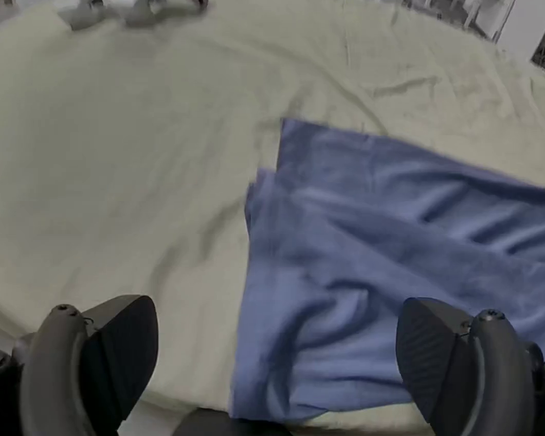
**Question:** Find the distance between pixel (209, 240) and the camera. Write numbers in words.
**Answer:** Twenty-two centimetres

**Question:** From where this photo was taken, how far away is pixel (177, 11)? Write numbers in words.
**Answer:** Forty-seven centimetres

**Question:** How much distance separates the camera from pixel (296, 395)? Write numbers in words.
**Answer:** Seventeen centimetres

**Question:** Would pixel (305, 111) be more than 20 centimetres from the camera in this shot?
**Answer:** Yep

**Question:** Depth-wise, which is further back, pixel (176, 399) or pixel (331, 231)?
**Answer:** Pixel (331, 231)

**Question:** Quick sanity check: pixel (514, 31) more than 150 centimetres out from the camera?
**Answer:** Yep

